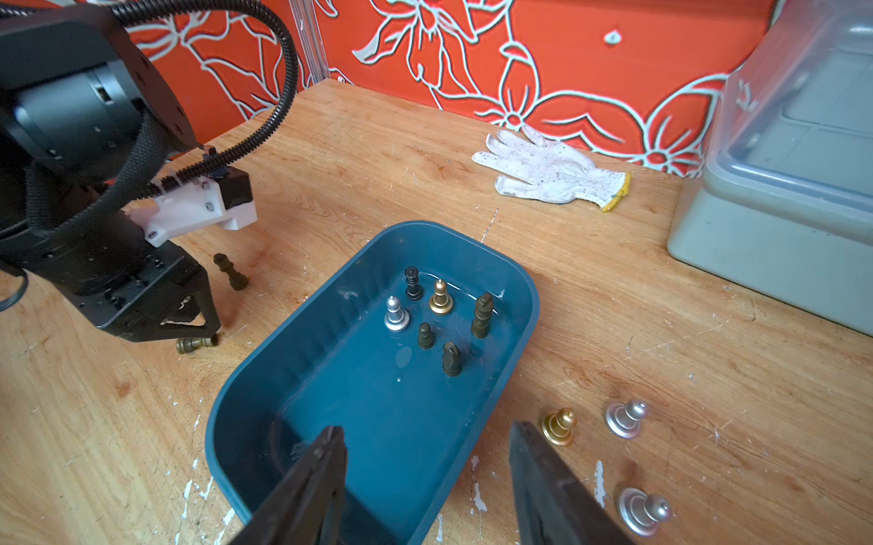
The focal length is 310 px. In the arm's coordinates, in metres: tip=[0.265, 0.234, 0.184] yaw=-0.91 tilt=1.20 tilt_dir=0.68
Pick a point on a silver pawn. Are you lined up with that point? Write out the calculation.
Silver pawn: pixel (623, 415)
Where the gripper would land, going straight down: (437, 494)
Error right in the picture ≈ 0.146 m
Error up in the picture ≈ 0.054 m
Picture right, in the arm's axes = (cos(yaw), sin(yaw)) = (cos(-0.91), sin(-0.91)) = (0.614, -0.790)
Picture up, in the arm's axes = (-sin(yaw), cos(yaw)) = (0.790, 0.614)
Move = error right × picture right + error up × picture up = 0.146 × (0.614, -0.790) + 0.054 × (0.790, 0.614) = (0.132, -0.082) m
New position = tip + move = (0.265, 0.234) + (0.132, -0.082) = (0.397, 0.152) m
Length of the move = √(0.132² + (-0.082)²) = 0.155 m
Lined up (within 0.02 m)? 0.155 ≥ 0.02, so no
